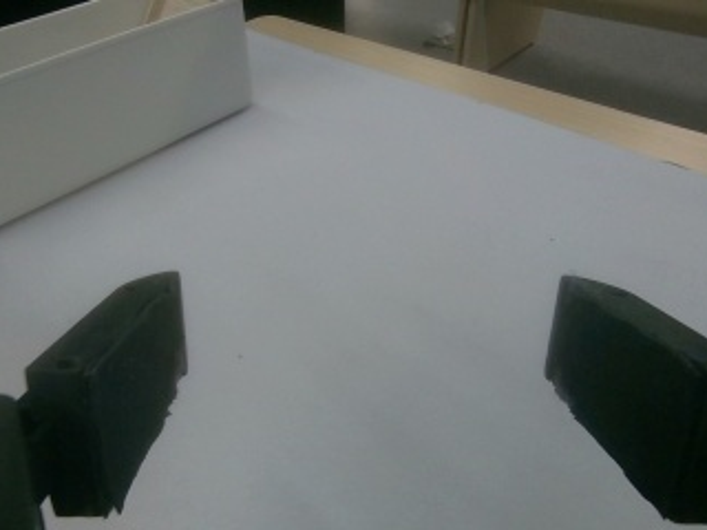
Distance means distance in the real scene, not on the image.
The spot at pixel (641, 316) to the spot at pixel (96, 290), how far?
~0.280 metres
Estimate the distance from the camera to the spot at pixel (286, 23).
~0.649 metres
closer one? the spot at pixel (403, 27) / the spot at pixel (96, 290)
the spot at pixel (96, 290)
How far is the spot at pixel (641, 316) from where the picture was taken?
~0.079 metres
